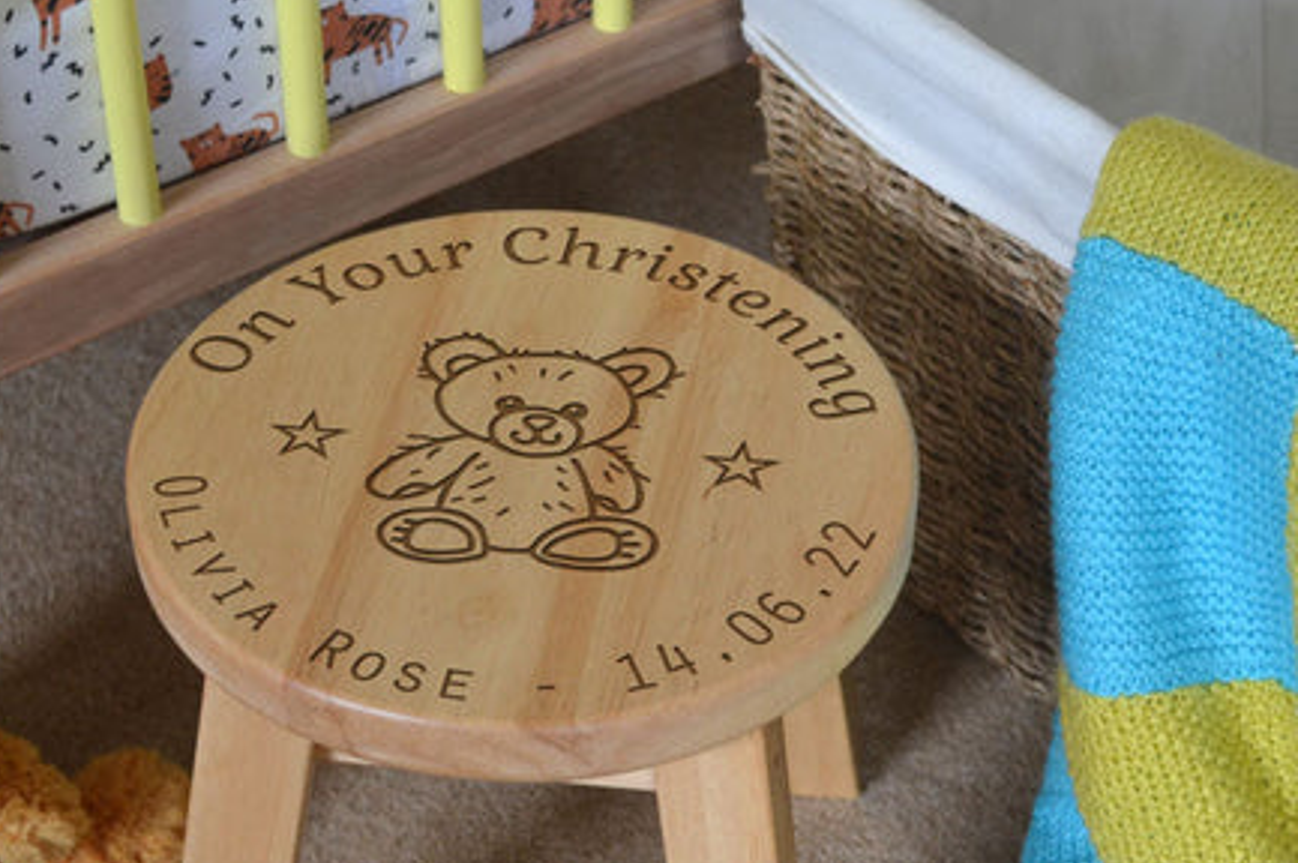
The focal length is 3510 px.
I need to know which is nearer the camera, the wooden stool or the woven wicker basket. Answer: the wooden stool
